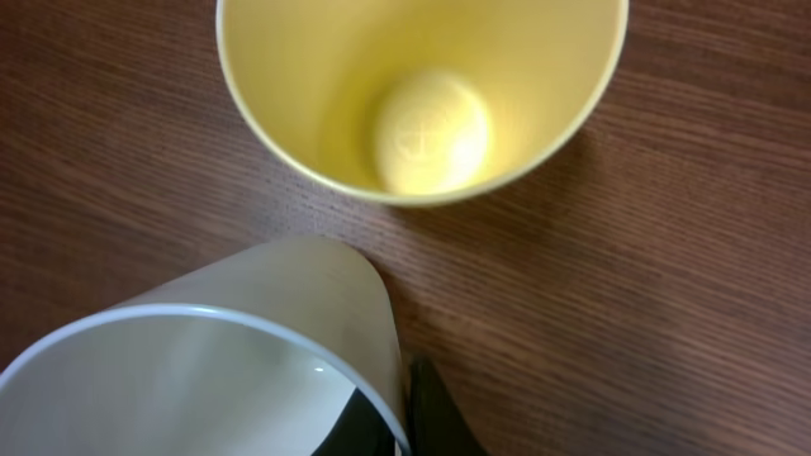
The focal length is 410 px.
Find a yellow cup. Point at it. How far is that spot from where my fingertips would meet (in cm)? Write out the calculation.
Where the fingertips would meet: pixel (402, 374), depth ≈ 9.5 cm
Yellow cup: pixel (412, 96), depth ≈ 15.6 cm
Ahead = object depth − fingertip depth = 15.6 − 9.5 = 6.1 cm
Right of the fingertips ≈ 0.3 cm
Down from the fingertips ≈ -8.4 cm
Total distance = √(ahead² + right² + down²) = √(6.1² + 0.3² + (-8.4)²) = 10.4 cm
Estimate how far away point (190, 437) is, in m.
0.106
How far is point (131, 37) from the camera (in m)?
0.172
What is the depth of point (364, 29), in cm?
12.4
